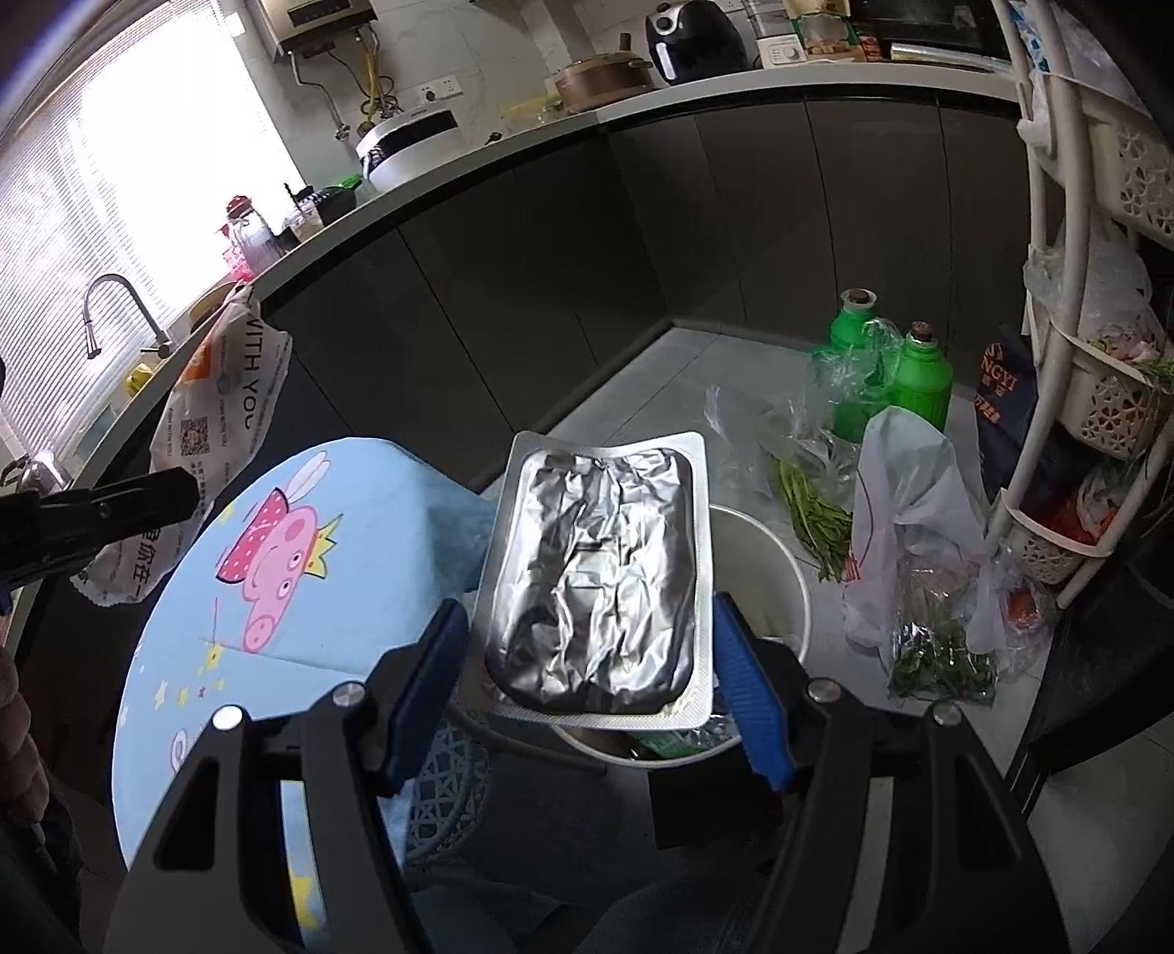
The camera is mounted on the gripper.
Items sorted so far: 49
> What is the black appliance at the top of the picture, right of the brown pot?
an air fryer
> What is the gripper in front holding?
a silver foil pack
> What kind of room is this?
a kitchen
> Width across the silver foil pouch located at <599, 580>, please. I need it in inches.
about 2.6 inches
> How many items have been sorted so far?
49 items
